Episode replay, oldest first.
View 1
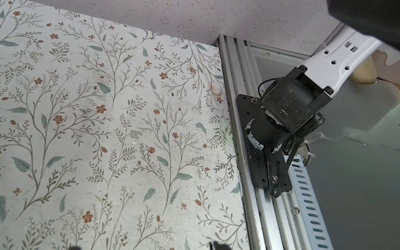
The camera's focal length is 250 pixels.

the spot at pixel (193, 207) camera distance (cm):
39.1
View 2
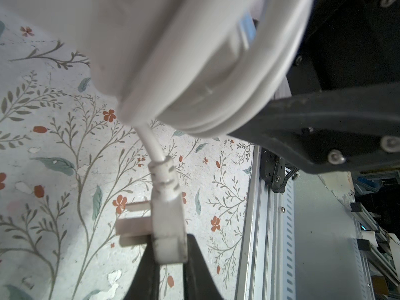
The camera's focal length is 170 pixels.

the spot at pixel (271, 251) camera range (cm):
29.2
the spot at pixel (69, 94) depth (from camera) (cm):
14.6
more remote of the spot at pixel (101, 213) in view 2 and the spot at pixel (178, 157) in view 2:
spot at pixel (178, 157) in view 2
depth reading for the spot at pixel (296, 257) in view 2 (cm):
33.4
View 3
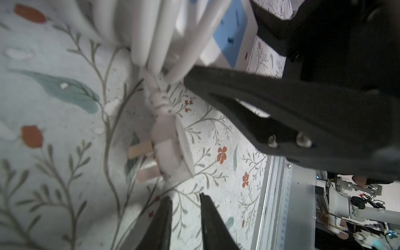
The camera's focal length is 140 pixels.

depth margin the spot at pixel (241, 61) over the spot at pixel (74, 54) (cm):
3.0
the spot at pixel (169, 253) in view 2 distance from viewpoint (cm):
7.1
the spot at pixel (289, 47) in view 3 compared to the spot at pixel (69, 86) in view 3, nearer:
spot at pixel (69, 86) in view 3
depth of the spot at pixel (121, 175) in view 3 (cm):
7.7
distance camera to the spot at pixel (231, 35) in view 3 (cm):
8.1
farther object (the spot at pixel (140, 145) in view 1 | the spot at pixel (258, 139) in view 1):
spot at pixel (258, 139) in view 1
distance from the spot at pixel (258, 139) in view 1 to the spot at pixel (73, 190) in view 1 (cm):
32.8
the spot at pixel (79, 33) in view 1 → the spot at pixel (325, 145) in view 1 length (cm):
56.8
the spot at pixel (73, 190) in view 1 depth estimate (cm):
33.7
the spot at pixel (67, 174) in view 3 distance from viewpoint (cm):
6.3
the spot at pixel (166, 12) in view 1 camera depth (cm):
64.3
